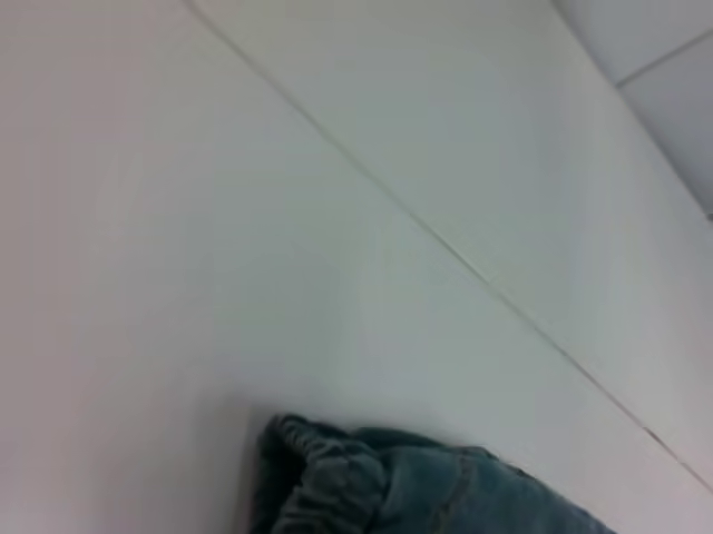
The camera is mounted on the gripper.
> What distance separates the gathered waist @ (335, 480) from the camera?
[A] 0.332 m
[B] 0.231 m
[B]
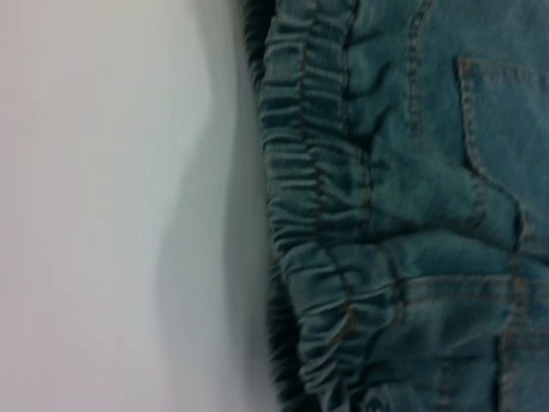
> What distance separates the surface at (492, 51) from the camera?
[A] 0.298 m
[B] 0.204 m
[A]
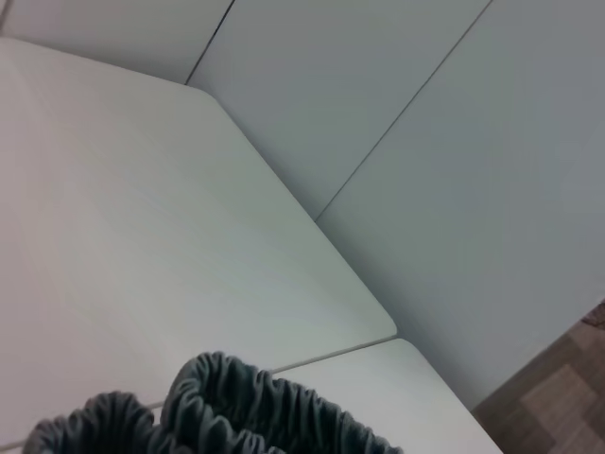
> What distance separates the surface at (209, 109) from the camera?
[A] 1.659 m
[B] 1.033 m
[B]
